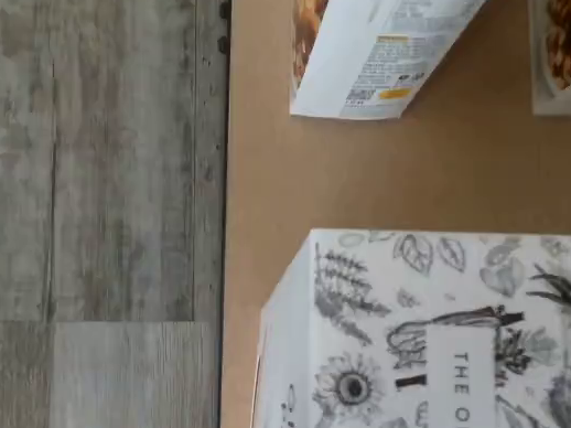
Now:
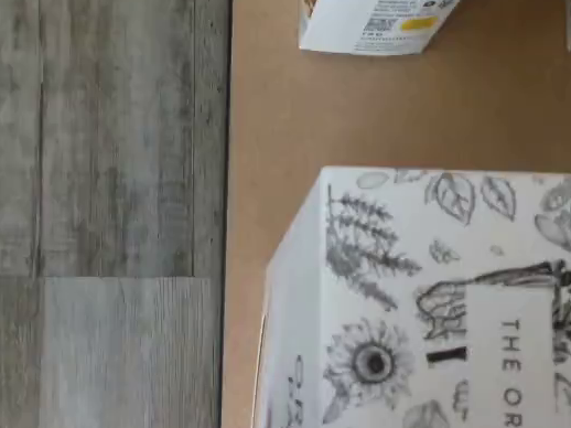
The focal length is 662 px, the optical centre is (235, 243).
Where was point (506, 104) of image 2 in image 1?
[478, 163]
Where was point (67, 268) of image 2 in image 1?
[76, 313]
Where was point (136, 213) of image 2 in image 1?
[140, 262]
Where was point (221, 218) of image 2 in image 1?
[219, 266]
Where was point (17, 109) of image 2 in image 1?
[31, 167]
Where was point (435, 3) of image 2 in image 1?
[409, 77]
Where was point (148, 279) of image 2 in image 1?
[151, 324]
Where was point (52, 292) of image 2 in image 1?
[61, 337]
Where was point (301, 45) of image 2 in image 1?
[291, 111]
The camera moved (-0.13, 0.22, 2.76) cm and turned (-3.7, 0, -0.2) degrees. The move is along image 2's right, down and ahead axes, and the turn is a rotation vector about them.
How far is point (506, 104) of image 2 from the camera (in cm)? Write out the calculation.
Match in image 1: (478, 163)
Lens distortion: small
Corrected for the turn = (478, 163) rotated by (3.7, 0, 0.2) degrees = (481, 120)
Disparity in x = 481 - 506 = -25 px
Pixels from centre = 481 - 235 = 246 px
Depth = (focal length * move right - pixels from centre * move ahead) / disparity = (662 * (-0.13) - 246 * 2.76) / (-25) = (-86.06 - 678.96) / (-25) = -765.02 / (-25) = 30.6 cm
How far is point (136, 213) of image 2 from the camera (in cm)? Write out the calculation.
Match in image 1: (140, 262)
Lens distortion: small
Corrected for the turn = (140, 262) rotated by (3.7, 0, 0.2) degrees = (140, 219)
Disparity in y = 219 - 213 = 6 px, too small to triangulate
Estimated depth ~ 37.6 cm
